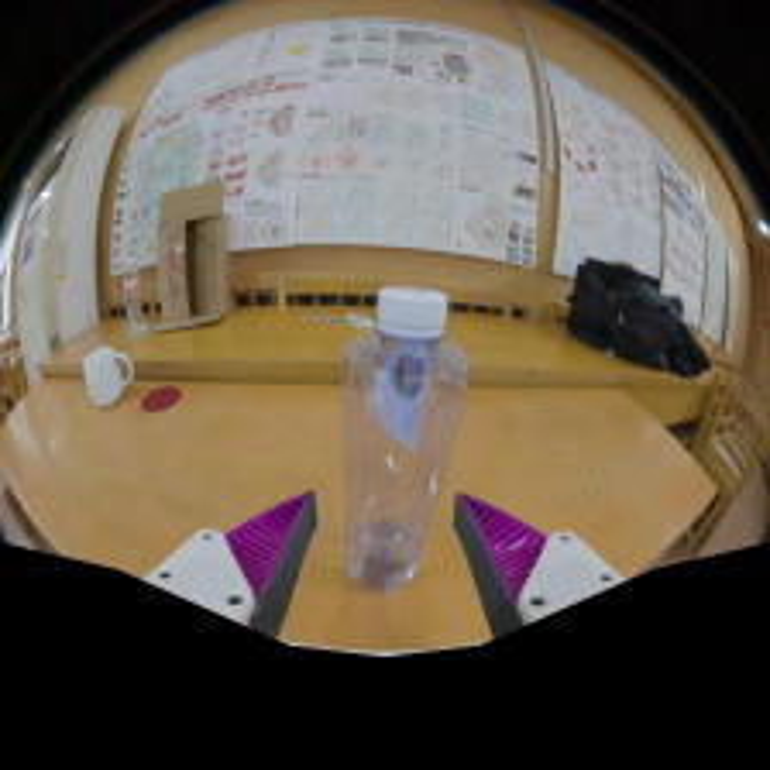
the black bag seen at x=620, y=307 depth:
644 mm
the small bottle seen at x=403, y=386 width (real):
54 mm
